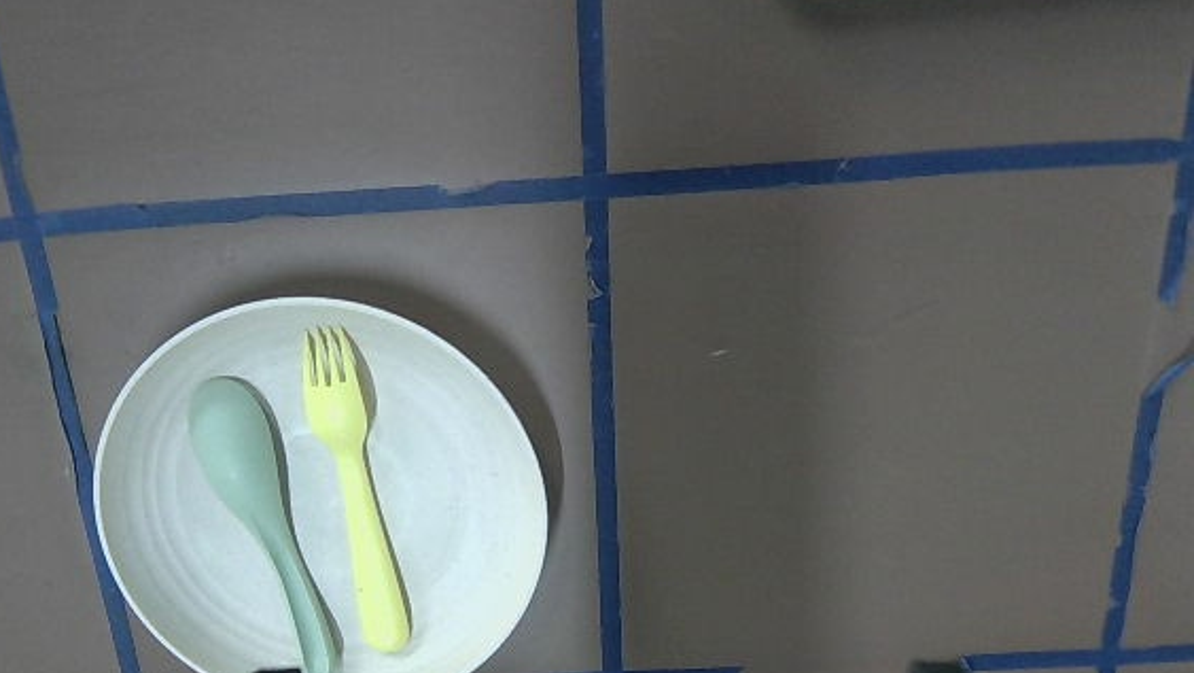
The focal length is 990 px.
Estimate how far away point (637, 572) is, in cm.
46.8
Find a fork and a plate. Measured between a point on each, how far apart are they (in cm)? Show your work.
Fork: at (334, 398), depth ~ 42.4 cm
Plate: at (452, 455), depth ~ 44.5 cm
Gap across the image ~ 5.5 cm
Depth gap = 44.5 - 42.4 = 2.1 cm
Straight-line distance = sqrt(gap across the image**2 + depth gap**2) = sqrt(5.5**2 + 2.1**2) = 5.9 cm
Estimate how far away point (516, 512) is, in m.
0.442
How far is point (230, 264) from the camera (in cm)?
42.1
